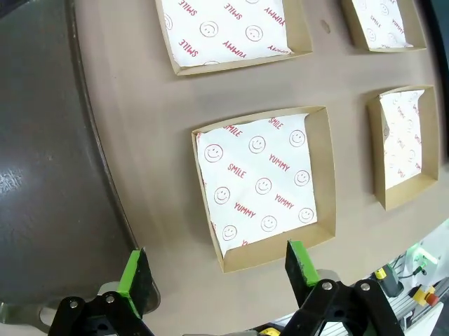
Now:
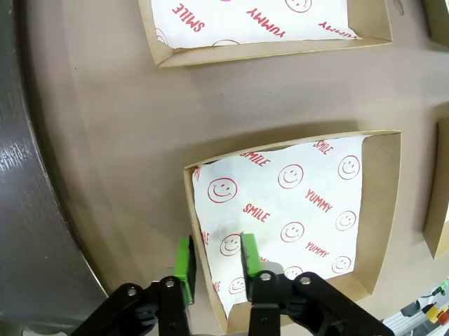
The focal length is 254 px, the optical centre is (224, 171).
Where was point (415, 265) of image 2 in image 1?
[375, 224]
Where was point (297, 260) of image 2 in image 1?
[271, 210]
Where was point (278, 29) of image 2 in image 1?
[242, 52]
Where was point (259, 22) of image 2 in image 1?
[230, 49]
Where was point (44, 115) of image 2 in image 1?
[92, 108]
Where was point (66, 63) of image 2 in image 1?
[109, 74]
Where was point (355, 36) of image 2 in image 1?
[290, 52]
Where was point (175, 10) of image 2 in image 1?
[180, 43]
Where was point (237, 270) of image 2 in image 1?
[227, 218]
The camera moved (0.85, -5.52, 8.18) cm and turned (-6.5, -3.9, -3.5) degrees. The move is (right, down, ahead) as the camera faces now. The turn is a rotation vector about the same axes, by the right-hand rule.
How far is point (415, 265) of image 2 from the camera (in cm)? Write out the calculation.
Match in image 1: (375, 224)
Lens distortion: too large to triangulate
Estimated depth: about 21.8 cm
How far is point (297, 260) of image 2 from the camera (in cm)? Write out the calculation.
Match in image 1: (271, 210)
Lens distortion: too large to triangulate
Estimated depth: about 18.6 cm
